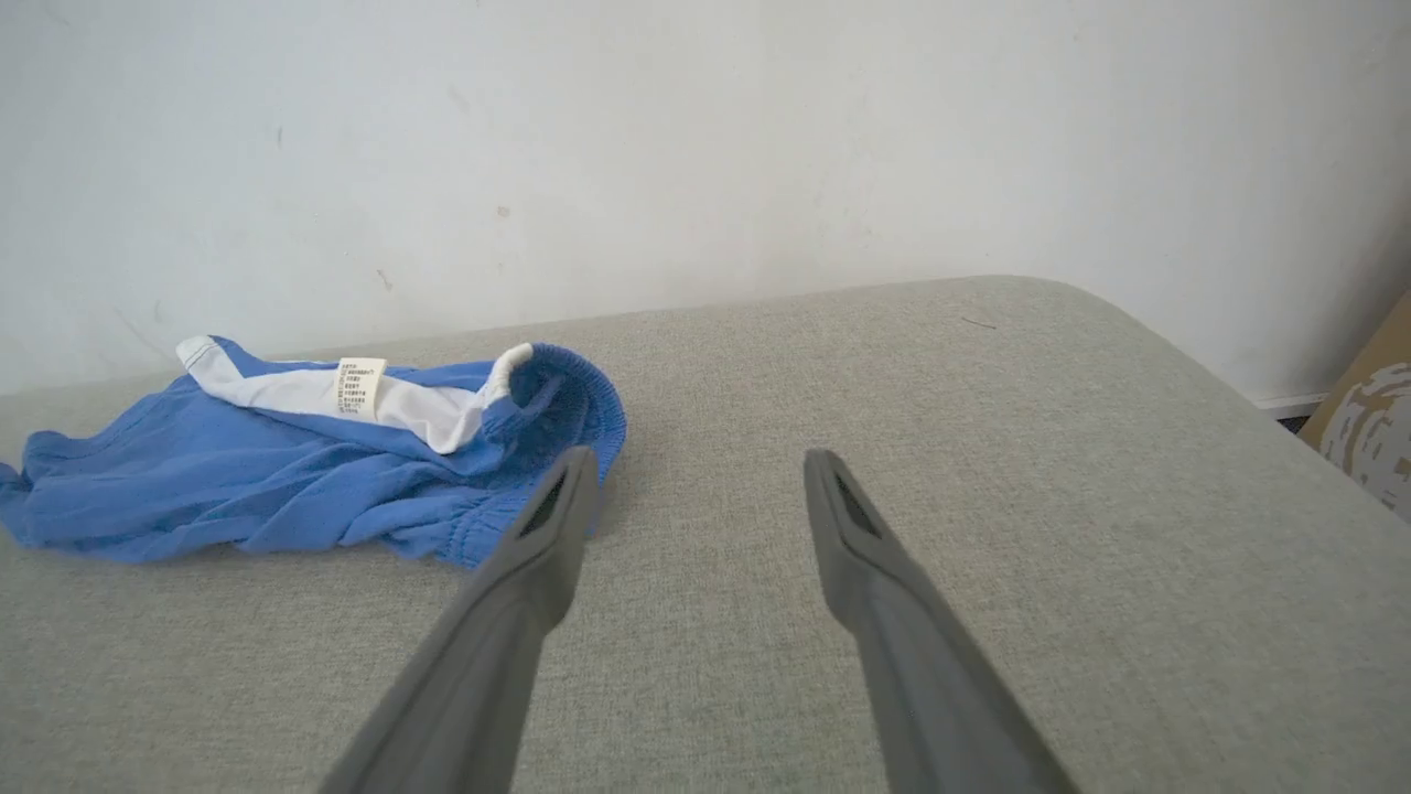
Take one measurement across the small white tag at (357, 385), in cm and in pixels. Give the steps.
Real size ~ 2.3 cm
Edges: (352, 414), (363, 359)
Apparent size = sqrt((363 - 352)**2 + (414 - 359)**2) = 56 px
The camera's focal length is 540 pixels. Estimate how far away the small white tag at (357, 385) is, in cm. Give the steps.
Distance = focal length * real size / apparent size = 540 * 2.3 / 56 = 22.2 cm
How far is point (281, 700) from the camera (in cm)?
16.7
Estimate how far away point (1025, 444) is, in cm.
23.7
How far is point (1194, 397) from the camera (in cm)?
26.4
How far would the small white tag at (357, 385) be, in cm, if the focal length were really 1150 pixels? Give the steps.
Distance = focal length * real size / apparent size = 1150 * 2.3 / 56 = 47.2 cm
